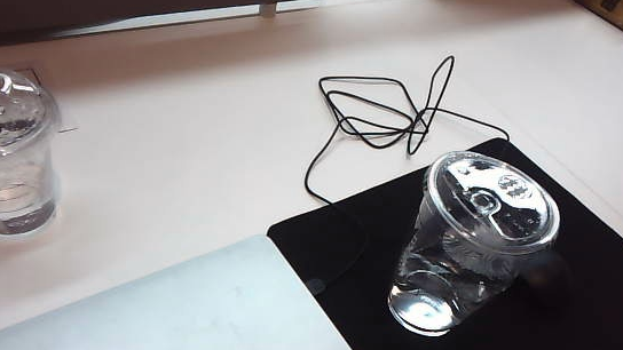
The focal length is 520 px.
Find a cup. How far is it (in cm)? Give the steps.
Pixel: (486, 216)
Edge pixels: (412, 232), (523, 266)
Size in the image = √((523 − 412)² + (266 − 232)²) = 116 px
Physical size ≈ 8.2 cm
Depth = focal length × physical size / size in the image = 520 × 8.2 / 116 = 36.8 cm
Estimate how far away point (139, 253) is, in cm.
44.4
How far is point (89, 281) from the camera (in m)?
0.417
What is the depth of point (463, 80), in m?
0.745
